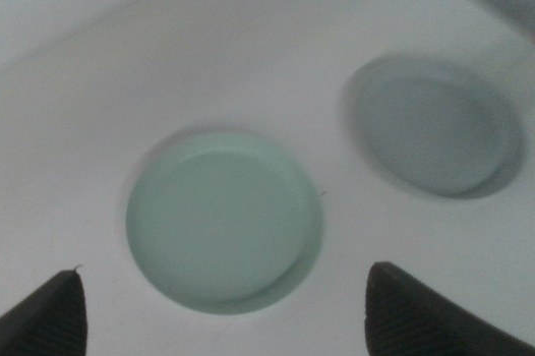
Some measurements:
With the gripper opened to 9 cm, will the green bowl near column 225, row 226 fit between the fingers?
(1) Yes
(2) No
2
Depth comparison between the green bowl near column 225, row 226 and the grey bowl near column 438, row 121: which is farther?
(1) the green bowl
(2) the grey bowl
2
